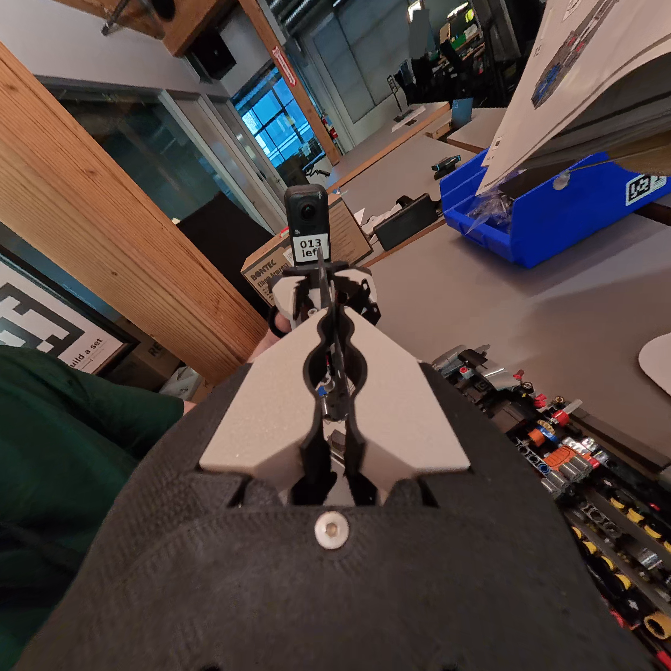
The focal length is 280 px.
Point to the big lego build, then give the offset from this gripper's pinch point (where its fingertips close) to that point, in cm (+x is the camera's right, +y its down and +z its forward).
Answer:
[544,443], offset (15.8, 9.7, 6.1)

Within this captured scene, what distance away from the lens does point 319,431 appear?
0.08 metres

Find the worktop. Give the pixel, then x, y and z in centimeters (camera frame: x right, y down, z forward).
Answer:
[490, 301], at (20.1, -4.4, 36.5)

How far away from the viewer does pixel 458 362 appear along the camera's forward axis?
284 millimetres

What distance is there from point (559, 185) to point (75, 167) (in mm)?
748

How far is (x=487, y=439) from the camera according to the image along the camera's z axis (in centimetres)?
7.0

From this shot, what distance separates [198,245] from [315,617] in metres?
1.23

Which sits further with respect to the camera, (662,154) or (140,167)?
(140,167)

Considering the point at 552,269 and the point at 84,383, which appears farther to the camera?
the point at 84,383

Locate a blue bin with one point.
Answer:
(544, 225)

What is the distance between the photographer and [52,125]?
0.52 m

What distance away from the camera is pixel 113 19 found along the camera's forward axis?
8.794ft

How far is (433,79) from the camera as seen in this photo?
4.39 m

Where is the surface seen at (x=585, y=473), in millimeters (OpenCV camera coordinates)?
(143, 79, 161)

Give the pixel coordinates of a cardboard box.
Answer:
[345, 236]

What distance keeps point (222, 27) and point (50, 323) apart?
6278 mm

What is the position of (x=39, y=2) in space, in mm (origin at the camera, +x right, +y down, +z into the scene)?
(-2367, -2666, 2252)

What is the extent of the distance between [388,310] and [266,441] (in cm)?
43.2

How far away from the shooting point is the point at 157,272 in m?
0.59

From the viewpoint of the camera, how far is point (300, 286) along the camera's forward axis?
0.24 m

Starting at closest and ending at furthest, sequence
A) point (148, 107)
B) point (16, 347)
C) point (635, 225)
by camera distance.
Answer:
point (635, 225), point (16, 347), point (148, 107)
